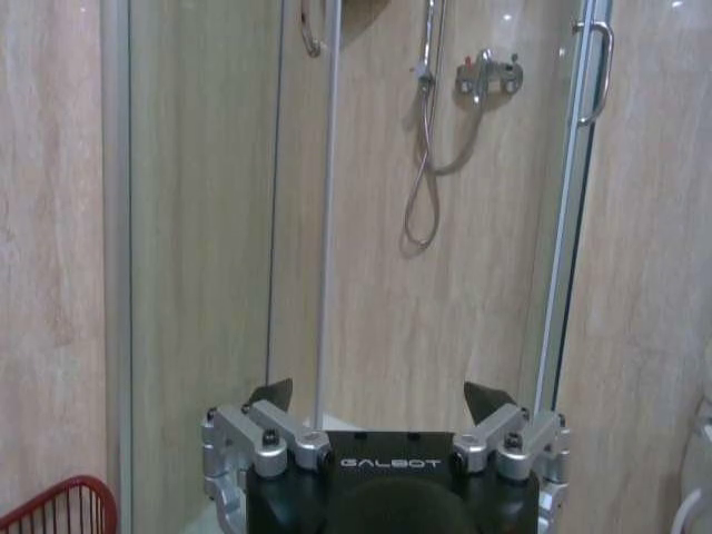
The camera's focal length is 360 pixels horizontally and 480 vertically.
**Question:** distance camera pixel x=344, y=65
**Answer:** roughly 1.367 m

**Question:** how far away is pixel x=676, y=389 from the camera in this shot
**Answer:** roughly 1.017 m

**Question:** which of pixel x=544, y=277 and pixel x=323, y=257 does the camera see from farther away
**Answer:** pixel x=323, y=257

**Question:** Judging from the image, how far is pixel x=544, y=277 from pixel x=30, y=241?
**Answer:** roughly 0.981 m

**Question:** depth check: pixel x=610, y=105 vs pixel x=30, y=241, which is farther
**Answer:** pixel x=610, y=105

**Question:** From where this photo was taken, how far away is pixel x=464, y=155?
**Answer:** roughly 1.217 m

